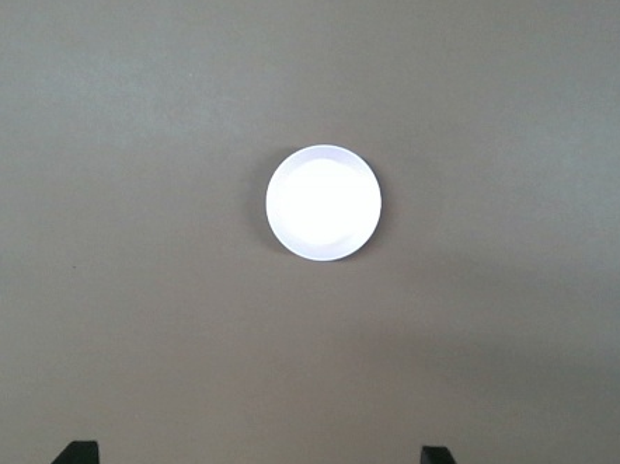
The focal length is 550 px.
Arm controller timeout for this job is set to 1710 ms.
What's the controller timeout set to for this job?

The controller timeout is set to 1710 ms.

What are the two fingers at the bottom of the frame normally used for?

They are normally used to grip and hold objects.

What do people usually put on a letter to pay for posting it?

A postage stamp

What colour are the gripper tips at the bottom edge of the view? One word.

Black

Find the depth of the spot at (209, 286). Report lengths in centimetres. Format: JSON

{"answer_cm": 62.6}

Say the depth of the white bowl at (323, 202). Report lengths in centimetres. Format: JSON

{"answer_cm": 60.6}

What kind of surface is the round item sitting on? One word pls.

Table

